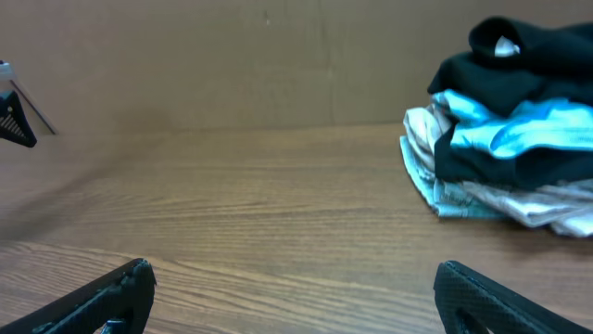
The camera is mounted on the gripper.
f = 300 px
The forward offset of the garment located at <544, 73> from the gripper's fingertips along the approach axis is 22.3 centimeters.
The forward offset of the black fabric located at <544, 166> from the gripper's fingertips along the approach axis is 18.5 centimeters.
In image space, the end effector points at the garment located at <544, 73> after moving up.
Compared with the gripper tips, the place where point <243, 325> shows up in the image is lower.
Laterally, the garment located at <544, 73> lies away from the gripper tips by 23.6 centimeters to the right.
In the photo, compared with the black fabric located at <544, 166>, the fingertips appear lower.
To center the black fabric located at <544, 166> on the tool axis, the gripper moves 23.5 centimeters to the right and 4.6 centimeters down.
